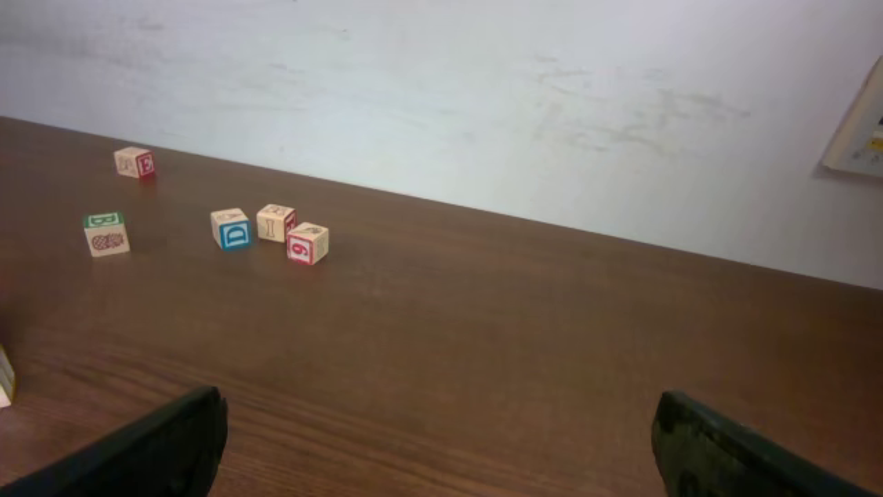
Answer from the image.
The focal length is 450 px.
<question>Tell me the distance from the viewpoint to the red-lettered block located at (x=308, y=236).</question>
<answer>Somewhere near 44.6 cm.</answer>
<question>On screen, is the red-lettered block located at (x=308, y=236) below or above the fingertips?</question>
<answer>In the image, the red-lettered block located at (x=308, y=236) is above the fingertips.</answer>
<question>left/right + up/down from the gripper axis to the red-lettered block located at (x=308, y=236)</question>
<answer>Shift 13.1 cm left and 10.5 cm down.</answer>
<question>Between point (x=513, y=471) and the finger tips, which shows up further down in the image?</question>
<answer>Point (x=513, y=471) is further down in the image.</answer>
